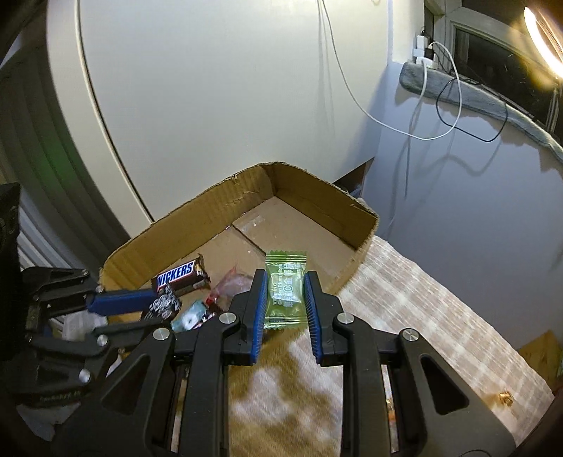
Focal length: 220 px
please estimate depth for the spot at (365, 227)
Report lengths in centimetres.
21.2

What depth would a depth sensor at the camera report for the spot at (230, 115), in centimetres?
27.0

Estimate the distance that separates the spot at (230, 115) and the spot at (365, 227). Report lengths in centimetres.
22.8

the spot at (313, 312) vs the spot at (375, 90), which is further away
spot at (375, 90)

What depth would a depth sensor at the camera report for the spot at (199, 150), in centimetres?
26.9

Which object lies further away from the lens, the spot at (425, 139) or the spot at (292, 126)?
spot at (425, 139)

